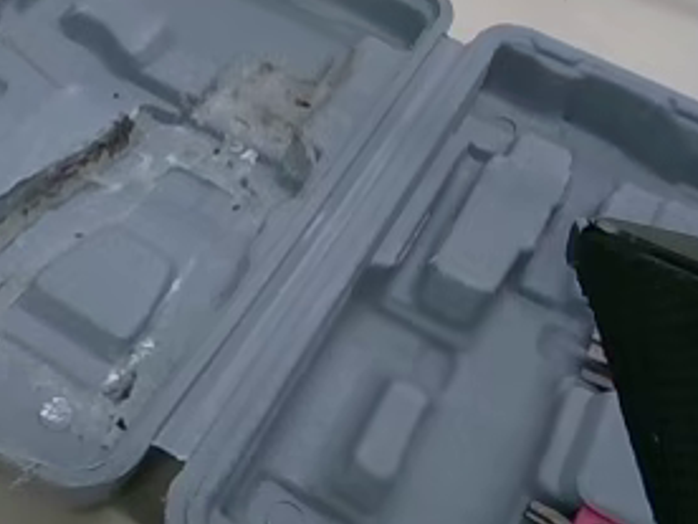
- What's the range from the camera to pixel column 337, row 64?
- 303 millimeters
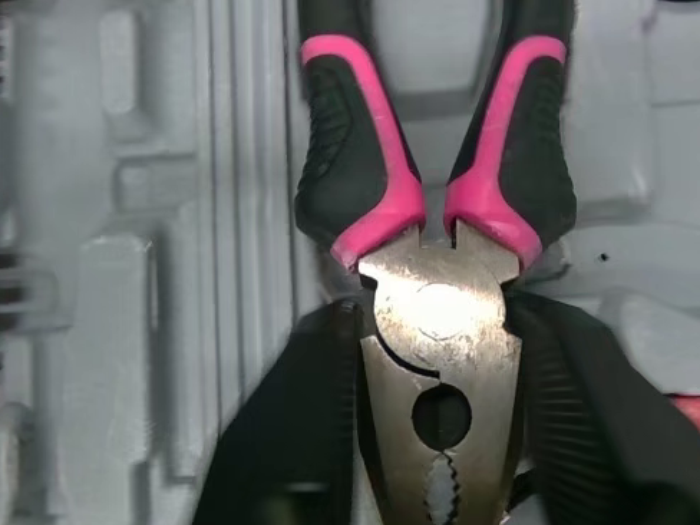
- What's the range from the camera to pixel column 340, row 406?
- 68 millimeters
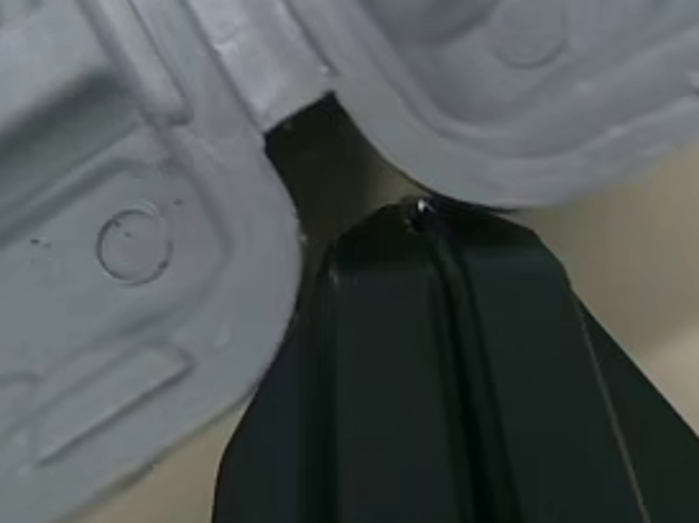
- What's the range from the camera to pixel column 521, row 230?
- 88 millimeters
